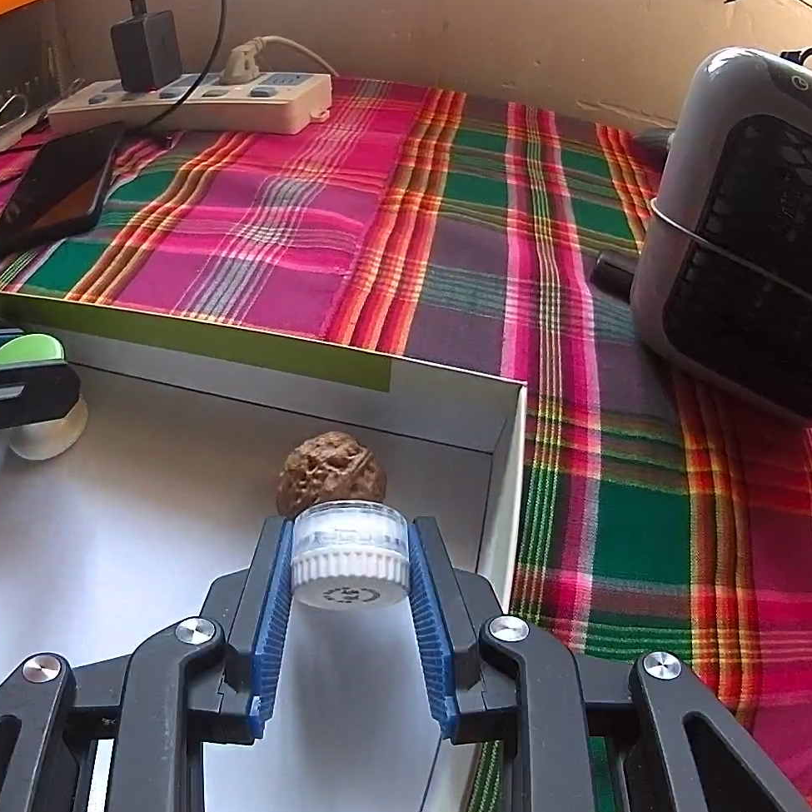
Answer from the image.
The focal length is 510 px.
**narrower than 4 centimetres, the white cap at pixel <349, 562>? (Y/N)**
Y

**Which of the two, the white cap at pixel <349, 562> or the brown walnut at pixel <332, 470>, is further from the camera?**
The brown walnut

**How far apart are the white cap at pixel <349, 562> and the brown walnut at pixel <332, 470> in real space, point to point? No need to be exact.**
Around 3 centimetres

